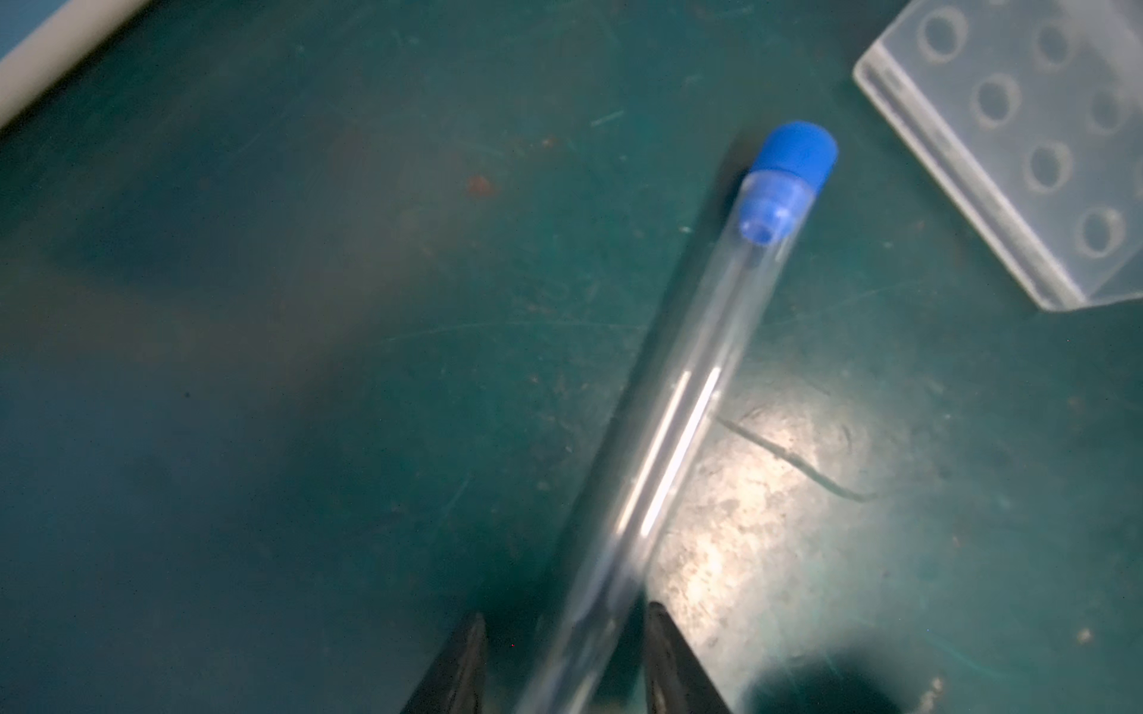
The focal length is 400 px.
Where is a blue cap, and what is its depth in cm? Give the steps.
Pixel: (799, 150)
Endpoints: (765, 142), (833, 165)
Size in the image = √((833 − 765)² + (165 − 142)²) = 72 px
Physical size ≈ 1.5 cm
Depth = focal length × physical size / size in the image = 400 × 1.5 / 72 = 8.3 cm
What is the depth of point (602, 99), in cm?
9.3
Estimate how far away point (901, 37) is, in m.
0.09
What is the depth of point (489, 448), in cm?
9.4
